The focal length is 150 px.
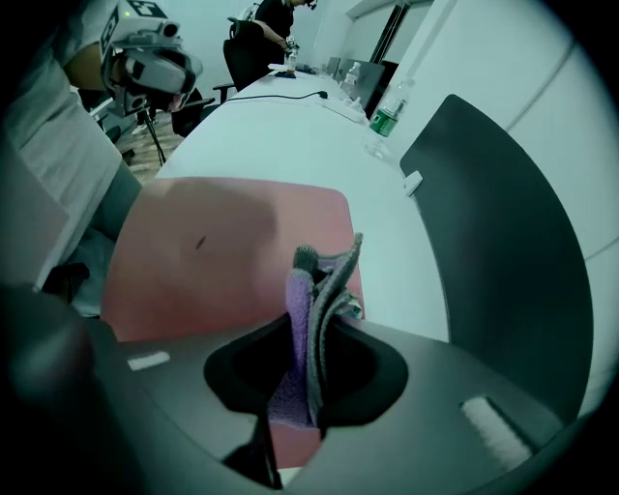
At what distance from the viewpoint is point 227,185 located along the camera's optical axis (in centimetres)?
22.0

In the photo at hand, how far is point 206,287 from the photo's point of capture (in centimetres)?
15.6

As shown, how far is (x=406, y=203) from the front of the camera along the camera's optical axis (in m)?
0.31

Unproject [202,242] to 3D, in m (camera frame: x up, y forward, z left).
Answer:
(0.002, 0.176, 0.148)

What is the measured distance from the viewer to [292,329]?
92 millimetres

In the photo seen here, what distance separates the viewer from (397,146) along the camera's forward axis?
1.492 ft

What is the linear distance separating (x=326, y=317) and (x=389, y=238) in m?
0.22

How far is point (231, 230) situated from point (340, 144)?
0.36 metres

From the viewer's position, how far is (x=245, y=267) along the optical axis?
177 mm

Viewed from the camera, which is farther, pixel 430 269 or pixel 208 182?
pixel 430 269

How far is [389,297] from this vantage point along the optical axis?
206mm

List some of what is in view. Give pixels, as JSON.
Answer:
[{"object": "cloth", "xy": [324, 286]}]

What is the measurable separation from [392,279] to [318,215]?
163 mm

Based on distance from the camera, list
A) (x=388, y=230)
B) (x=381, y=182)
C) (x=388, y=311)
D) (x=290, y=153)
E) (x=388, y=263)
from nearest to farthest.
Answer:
(x=388, y=311) → (x=388, y=263) → (x=388, y=230) → (x=290, y=153) → (x=381, y=182)

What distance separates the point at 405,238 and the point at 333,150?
0.27 meters

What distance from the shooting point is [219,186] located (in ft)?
0.71

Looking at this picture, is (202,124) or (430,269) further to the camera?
(202,124)

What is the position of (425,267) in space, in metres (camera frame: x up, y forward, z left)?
(-0.048, 0.247, -0.232)
